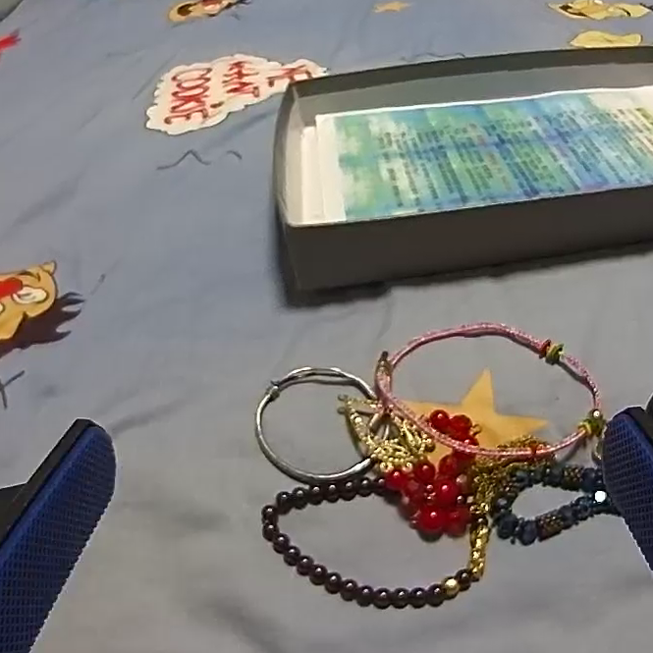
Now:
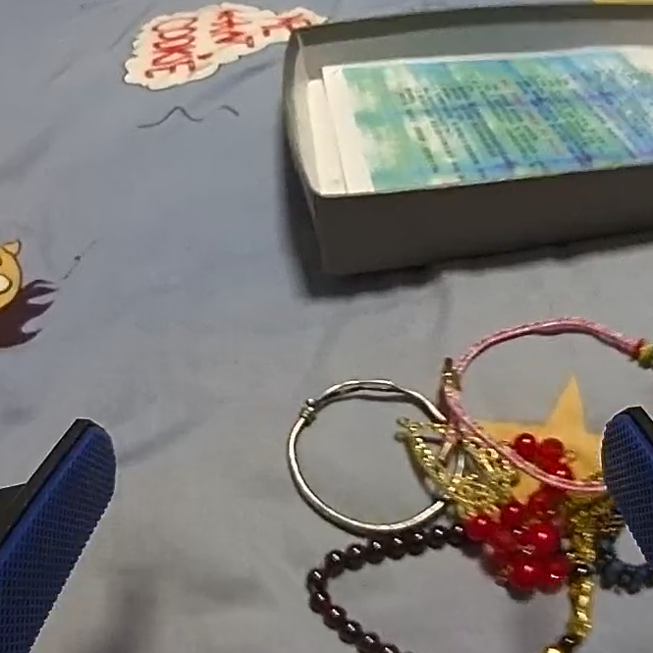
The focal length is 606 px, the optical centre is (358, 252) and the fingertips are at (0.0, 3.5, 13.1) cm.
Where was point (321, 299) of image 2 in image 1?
[294, 310]
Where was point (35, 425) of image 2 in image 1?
[66, 398]
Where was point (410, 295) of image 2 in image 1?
[366, 305]
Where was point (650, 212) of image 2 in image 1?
[584, 236]
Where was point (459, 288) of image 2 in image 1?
[403, 300]
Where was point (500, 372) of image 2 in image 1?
[427, 365]
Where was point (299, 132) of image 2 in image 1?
[287, 172]
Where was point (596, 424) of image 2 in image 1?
[507, 408]
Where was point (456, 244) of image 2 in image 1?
[407, 265]
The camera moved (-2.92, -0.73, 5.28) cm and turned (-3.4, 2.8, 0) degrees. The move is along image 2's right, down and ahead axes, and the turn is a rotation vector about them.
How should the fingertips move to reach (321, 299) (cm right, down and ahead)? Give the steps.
In image 1: (294, 310)
Lens distortion: small
Without the rotation = (294, 310) rotated by (3.4, -2.8, 0) degrees = (264, 274)
Disparity in x = 264 - 321 = -57 px
Pixels from centre = 264 - 358 = -94 px
Depth = (focal length * move right - pixels from centre * move ahead) / disparity = (606 * (-2.92) - (-94) * 5.28) / (-57) = (-1769.52 - (-496.32)) / (-57) = -1273.2 / (-57) = 22.3 cm
Right of the camera = (x - centre x) * depth / focal length = (321 - 358) * 22.3 / 606 = -1.4 cm
Down from the camera = (y - centre y) * depth / focal length = (299 - 252) * 22.3 / 606 = 1.7 cm
Offset = (right, down, depth) - fingertips = (-1.4, 1.7, 22.3) - (0.0, 3.5, 13.1) = (-1.4, -1.8, 9.2) cm
Would closing now pinch that exact spot? no
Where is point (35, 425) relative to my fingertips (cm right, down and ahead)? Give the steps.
In image 1: (66, 398)
Lens distortion: significant, but it mostly cancels in the depth
Without the rotation = (66, 398) rotated by (3.4, -2.8, 0) degrees = (33, 364)
Disparity in y = 364 - 425 = -61 px
Pixels from centre = 364 - 252 = 112 px
Depth = (focal length * move down - pixels from centre * move ahead) / disparity = (606 * (-0.73) - 112 * 5.28) / (-61) = (-442.38 - 591.36) / (-61) = -1033.74 / (-61) = 16.9 cm
Right of the camera ≈ -10.3 cm
Down from the camera ≈ 5.6 cm
Offset = (right, down, depth) - fingertips = (-10.3, 5.6, 16.9) - (0.0, 3.5, 13.1) = (-10.3, 2.1, 3.8) cm
Would closing now pinch that exact spot? no
